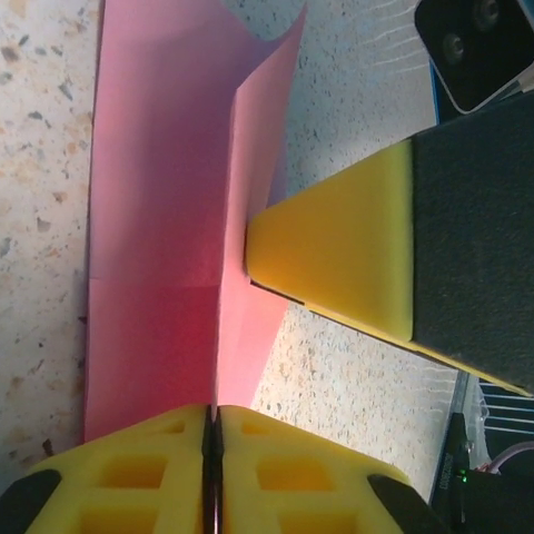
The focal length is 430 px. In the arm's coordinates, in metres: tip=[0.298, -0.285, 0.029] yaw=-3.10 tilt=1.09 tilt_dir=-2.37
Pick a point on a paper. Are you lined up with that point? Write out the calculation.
Paper: at (191, 89)
Where the gripper would land if lowered vertically: (156, 416)
Gap right in the image ≈ 0.011 m
Gap up in the image ≈ 0.090 m
Image right, in the arm's axes = (cos(yaw), sin(yaw)) = (cos(-3.10), sin(-3.10)) = (-0.999, -0.042)
Image up, in the arm's axes = (-sin(yaw), cos(yaw)) = (0.042, -0.999)
Move = gap right × image right + gap up × image up = 0.011 × (-0.999, -0.042) + 0.090 × (0.042, -0.999) = (-0.007, -0.090) m
New position = tip + move = (0.298, -0.285) + (-0.007, -0.090) = (0.291, -0.375) m
Distance to move = √((-0.007)² + (-0.090)²) = 0.090 m
Lined up (within 0.02 m)? 0.090 ≥ 0.02, so no
